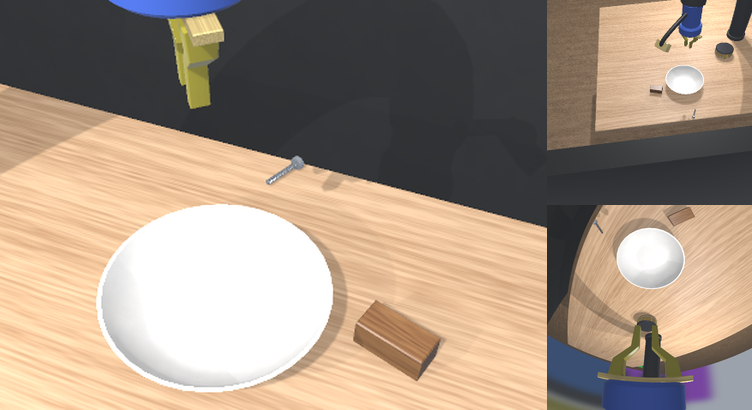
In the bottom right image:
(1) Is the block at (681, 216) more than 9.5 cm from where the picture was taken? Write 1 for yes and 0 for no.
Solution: 1
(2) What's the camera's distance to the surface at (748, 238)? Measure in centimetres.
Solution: 17.7 cm or so.
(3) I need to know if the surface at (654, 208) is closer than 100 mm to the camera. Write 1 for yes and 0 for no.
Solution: 0
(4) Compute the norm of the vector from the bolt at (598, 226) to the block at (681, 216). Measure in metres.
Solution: 0.196 m or so.
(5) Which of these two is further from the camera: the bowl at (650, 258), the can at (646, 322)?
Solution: The farther one is the can.
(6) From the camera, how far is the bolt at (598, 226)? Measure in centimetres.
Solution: Approximately 20.4 cm.
